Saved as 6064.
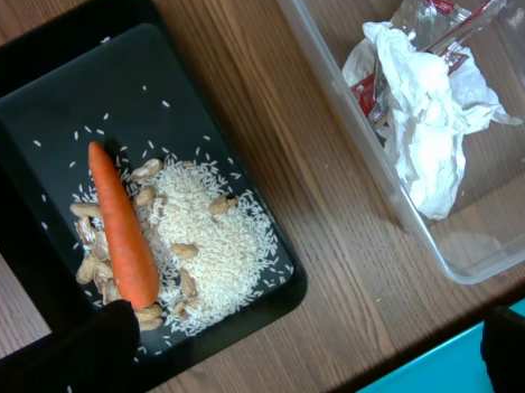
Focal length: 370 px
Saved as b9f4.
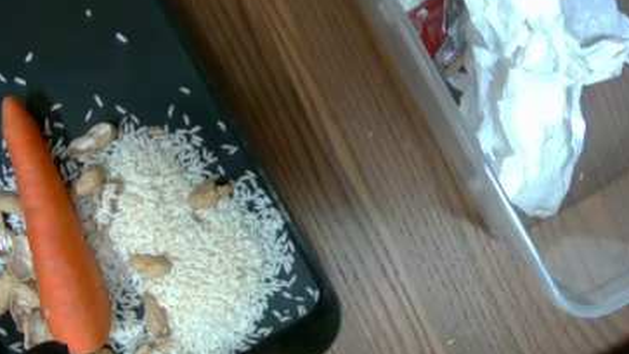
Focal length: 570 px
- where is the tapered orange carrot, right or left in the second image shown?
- left
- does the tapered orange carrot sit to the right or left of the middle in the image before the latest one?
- left
